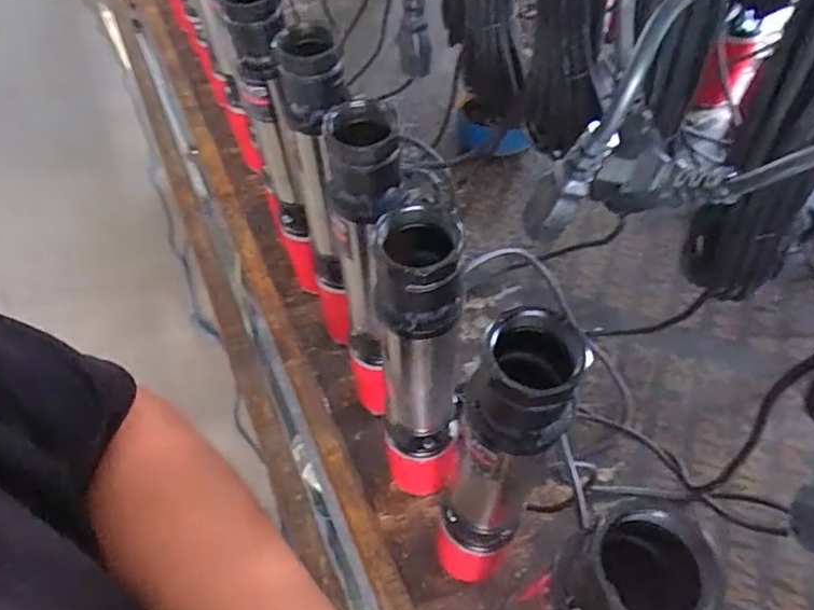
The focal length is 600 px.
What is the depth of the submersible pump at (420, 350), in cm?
52.2
